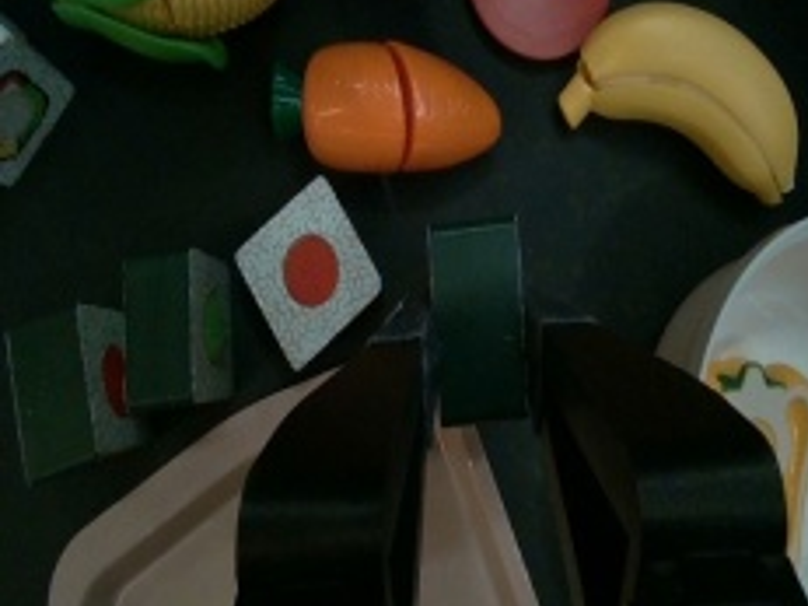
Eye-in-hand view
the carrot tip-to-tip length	0.062 metres
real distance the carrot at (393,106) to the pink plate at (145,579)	0.140 metres
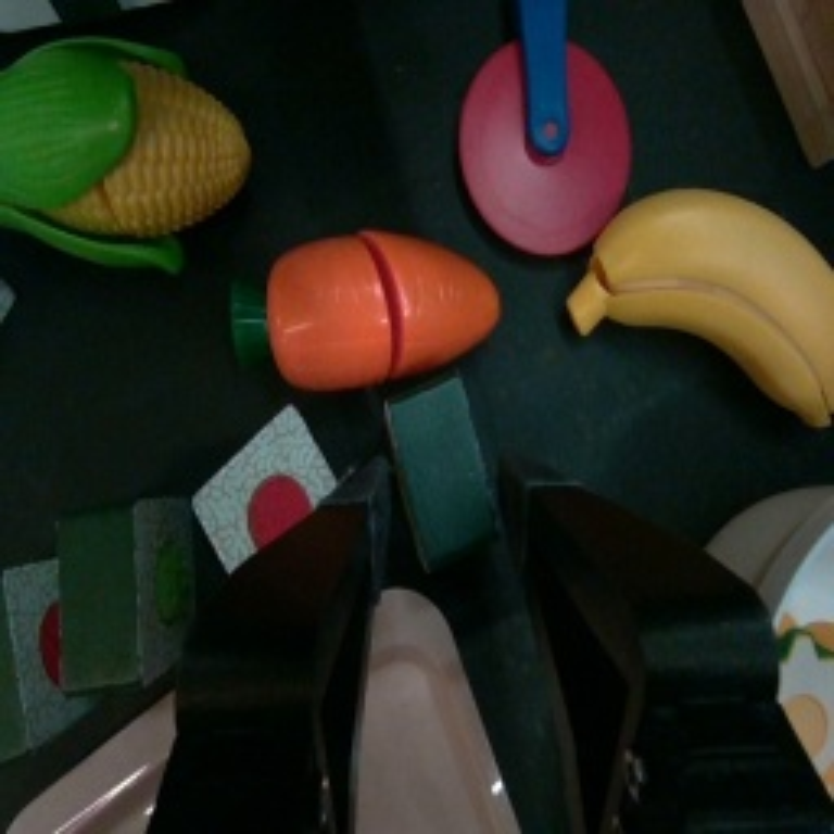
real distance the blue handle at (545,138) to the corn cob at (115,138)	0.121 metres
